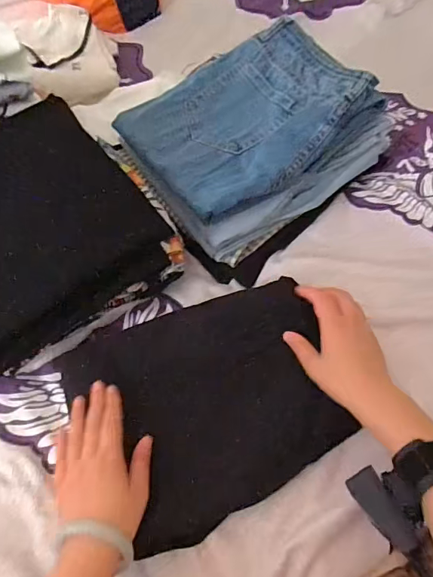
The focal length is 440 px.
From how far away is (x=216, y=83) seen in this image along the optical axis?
608 millimetres

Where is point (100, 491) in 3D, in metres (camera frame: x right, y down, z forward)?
(-0.105, 0.184, 0.402)

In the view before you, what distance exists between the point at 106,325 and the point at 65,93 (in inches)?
16.66

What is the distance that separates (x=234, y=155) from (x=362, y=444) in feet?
1.215

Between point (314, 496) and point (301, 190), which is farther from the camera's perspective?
point (301, 190)

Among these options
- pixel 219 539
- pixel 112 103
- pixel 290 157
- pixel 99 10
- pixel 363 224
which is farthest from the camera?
pixel 99 10

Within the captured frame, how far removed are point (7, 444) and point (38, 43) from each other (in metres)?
0.652

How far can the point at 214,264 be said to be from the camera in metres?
0.582

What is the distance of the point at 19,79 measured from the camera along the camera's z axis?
0.511 meters

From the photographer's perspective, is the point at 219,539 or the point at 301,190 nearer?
the point at 219,539

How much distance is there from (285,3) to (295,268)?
2.163ft

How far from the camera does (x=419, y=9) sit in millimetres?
830

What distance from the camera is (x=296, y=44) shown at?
613 mm

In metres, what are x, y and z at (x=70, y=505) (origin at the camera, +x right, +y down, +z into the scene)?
(-0.134, 0.199, 0.406)

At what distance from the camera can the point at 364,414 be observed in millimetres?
409

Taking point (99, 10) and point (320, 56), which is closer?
point (320, 56)

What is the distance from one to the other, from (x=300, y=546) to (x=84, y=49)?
814mm

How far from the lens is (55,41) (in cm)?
76.5

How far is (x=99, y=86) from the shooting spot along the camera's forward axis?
2.462ft

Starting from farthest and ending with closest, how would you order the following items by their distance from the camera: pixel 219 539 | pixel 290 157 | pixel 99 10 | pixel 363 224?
pixel 99 10
pixel 363 224
pixel 290 157
pixel 219 539

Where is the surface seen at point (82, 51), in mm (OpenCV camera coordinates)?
(-232, -412, 769)

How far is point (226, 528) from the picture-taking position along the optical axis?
0.438 meters

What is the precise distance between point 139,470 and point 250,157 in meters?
0.384
